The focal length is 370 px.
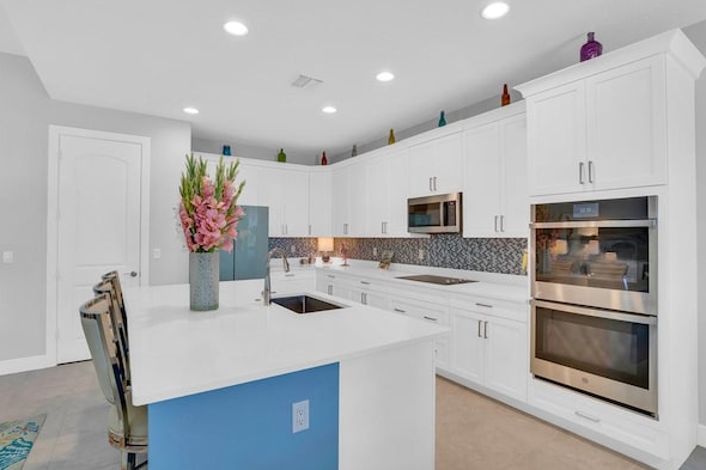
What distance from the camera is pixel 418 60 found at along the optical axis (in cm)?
289

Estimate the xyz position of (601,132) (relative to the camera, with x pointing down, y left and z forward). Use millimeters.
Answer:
(-649, -1564, 2337)

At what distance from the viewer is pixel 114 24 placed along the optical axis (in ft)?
7.94

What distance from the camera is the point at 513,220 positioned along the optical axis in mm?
3198

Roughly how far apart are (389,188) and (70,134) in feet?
11.5

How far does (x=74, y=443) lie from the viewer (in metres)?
2.45

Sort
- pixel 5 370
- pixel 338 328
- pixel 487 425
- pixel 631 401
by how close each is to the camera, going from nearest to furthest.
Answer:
pixel 338 328, pixel 631 401, pixel 487 425, pixel 5 370

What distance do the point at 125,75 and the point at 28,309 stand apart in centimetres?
251

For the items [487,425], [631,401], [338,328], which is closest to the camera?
[338,328]

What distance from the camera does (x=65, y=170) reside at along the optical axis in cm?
385

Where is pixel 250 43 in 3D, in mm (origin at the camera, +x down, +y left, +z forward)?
(-1372, 732, 2650)

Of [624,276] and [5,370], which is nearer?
[624,276]

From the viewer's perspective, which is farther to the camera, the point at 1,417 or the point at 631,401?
the point at 1,417

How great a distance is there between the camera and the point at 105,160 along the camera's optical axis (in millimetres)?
4037

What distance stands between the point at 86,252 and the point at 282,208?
246cm

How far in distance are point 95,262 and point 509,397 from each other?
4.24 metres

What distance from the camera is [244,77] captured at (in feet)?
10.6

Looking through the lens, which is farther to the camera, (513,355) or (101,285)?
(513,355)

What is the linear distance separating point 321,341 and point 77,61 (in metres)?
3.09

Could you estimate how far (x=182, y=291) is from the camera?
9.32 ft

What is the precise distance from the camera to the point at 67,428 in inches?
103

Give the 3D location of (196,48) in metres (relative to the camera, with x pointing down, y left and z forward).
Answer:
(-1.37, 1.15, 2.72)

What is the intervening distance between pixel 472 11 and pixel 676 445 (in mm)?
2798
